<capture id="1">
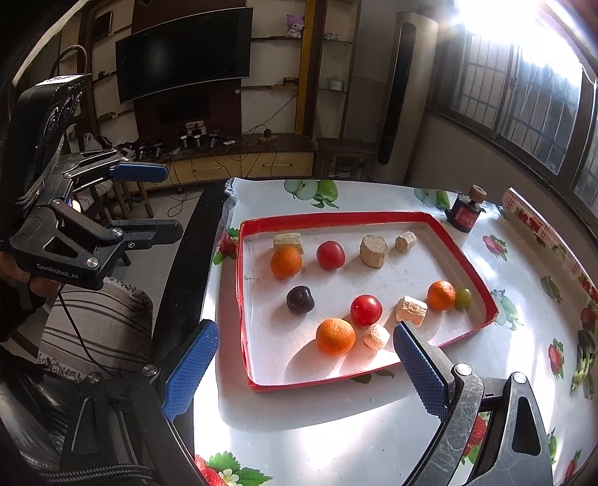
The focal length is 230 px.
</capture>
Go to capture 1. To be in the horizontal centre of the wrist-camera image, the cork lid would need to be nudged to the left.
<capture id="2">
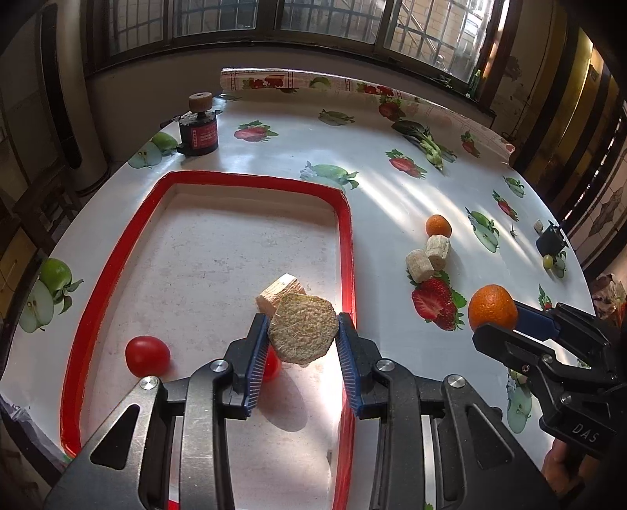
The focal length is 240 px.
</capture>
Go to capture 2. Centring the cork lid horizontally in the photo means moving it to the right.
